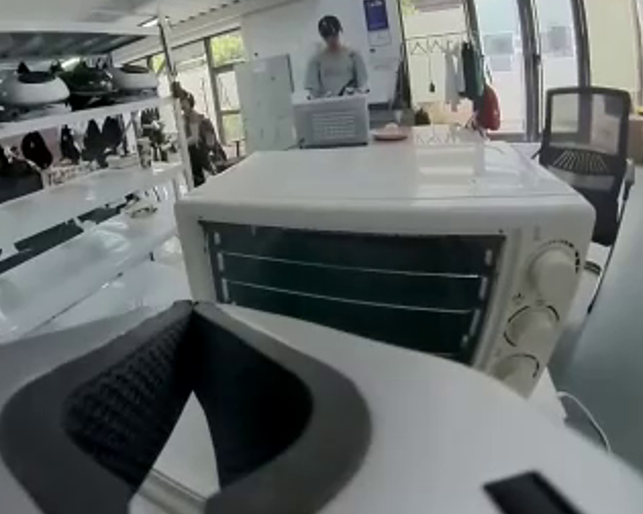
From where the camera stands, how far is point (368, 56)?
4.10 meters

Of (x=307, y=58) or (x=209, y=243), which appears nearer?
(x=209, y=243)

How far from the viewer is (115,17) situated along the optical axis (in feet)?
8.71

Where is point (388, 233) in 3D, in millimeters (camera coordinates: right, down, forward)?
(65, -21, 318)

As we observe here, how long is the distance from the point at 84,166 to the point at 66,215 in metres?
0.87

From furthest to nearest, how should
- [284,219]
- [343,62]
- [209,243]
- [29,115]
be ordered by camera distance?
1. [343,62]
2. [29,115]
3. [209,243]
4. [284,219]

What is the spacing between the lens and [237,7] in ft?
13.11

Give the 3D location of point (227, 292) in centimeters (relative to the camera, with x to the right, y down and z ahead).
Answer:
(-12.5, 5.3, 43.0)

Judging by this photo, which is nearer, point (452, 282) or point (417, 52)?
point (452, 282)

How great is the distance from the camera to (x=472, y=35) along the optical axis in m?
3.80

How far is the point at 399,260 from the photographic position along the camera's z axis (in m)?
0.34

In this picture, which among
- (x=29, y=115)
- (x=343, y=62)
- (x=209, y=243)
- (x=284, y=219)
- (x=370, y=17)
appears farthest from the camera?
(x=370, y=17)

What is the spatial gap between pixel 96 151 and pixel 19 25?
3.954 feet

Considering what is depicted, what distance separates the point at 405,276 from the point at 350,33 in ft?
15.94

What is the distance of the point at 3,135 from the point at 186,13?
5.01 metres

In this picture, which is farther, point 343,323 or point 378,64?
point 378,64

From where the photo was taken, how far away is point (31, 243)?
1546 mm

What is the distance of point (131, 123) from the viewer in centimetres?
185.9

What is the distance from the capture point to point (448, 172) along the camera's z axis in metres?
0.38

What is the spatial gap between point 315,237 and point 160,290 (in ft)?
6.72

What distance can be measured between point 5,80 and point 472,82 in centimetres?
491.2

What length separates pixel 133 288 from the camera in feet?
6.68

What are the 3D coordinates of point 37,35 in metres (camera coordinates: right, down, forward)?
(-1.229, -0.960, 0.738)
